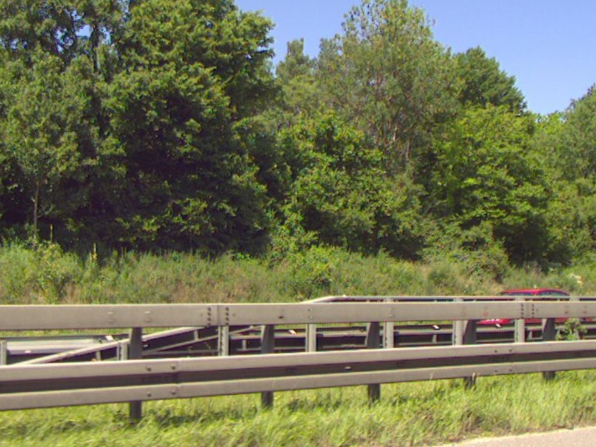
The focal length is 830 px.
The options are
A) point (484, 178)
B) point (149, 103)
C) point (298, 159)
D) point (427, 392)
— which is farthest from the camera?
point (484, 178)

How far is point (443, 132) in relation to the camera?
168ft

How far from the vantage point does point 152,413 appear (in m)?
6.53

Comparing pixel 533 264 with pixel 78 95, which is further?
pixel 533 264

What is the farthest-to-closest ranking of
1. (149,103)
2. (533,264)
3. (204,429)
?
(533,264)
(149,103)
(204,429)

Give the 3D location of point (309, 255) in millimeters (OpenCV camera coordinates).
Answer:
(434, 1471, 39735)

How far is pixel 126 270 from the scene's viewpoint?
32721 mm

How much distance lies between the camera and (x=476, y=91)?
53.9 meters

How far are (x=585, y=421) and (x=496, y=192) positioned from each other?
4252 cm

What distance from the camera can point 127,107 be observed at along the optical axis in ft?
111

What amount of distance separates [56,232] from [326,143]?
1675cm

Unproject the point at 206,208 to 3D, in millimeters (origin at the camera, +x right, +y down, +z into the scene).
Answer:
(-4164, -657, 37461)

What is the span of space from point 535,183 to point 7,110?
30821 mm

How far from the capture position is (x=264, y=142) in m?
41.6

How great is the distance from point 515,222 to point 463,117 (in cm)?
713

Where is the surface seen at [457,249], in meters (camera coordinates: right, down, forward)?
(8.39, 1.42, 47.35)

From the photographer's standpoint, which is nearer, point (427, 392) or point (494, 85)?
point (427, 392)

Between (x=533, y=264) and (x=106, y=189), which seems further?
(x=533, y=264)

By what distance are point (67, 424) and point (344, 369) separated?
2613 mm

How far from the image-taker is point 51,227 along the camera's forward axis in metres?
34.6

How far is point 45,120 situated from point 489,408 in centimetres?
2644

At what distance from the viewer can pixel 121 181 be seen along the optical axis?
36315 mm

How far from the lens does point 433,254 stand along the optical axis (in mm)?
46660
